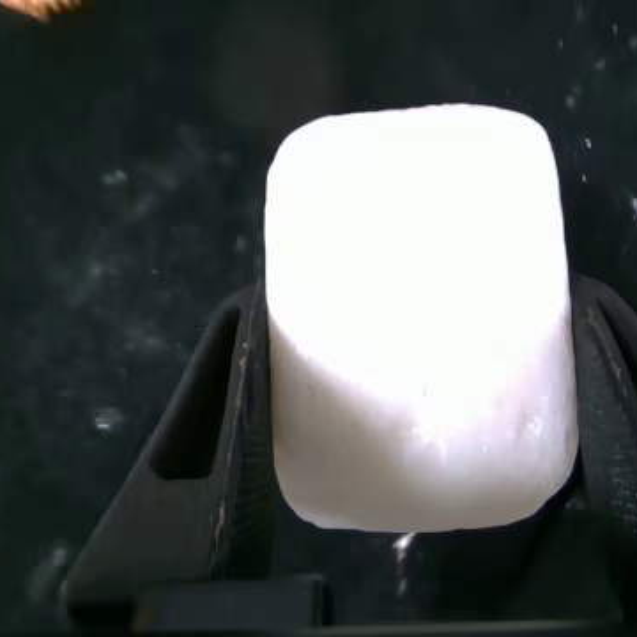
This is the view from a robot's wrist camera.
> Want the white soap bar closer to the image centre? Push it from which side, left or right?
right
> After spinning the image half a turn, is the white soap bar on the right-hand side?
no
